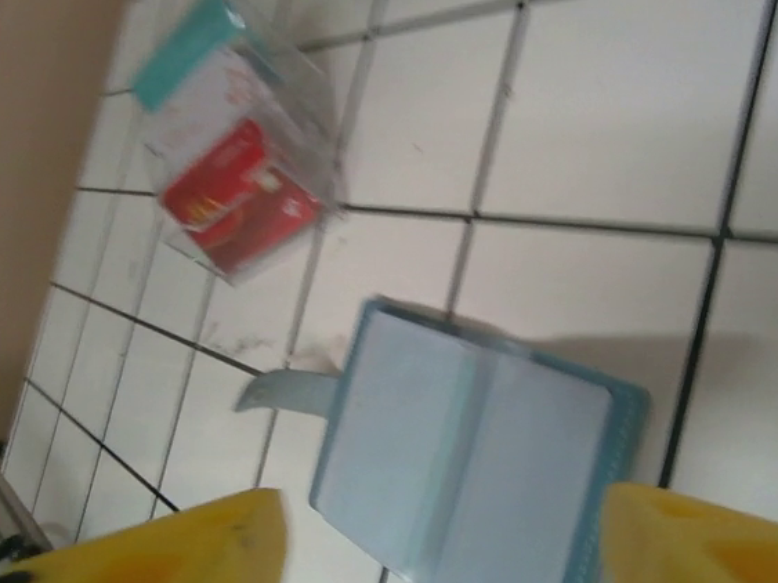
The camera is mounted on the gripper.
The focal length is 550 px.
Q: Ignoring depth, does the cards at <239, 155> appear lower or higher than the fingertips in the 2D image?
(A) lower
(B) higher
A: B
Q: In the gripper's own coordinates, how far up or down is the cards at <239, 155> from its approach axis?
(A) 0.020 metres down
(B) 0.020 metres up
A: B
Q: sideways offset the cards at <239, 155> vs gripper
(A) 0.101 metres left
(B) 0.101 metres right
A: A
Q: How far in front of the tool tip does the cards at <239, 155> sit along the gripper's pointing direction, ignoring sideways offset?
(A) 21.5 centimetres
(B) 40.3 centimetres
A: A
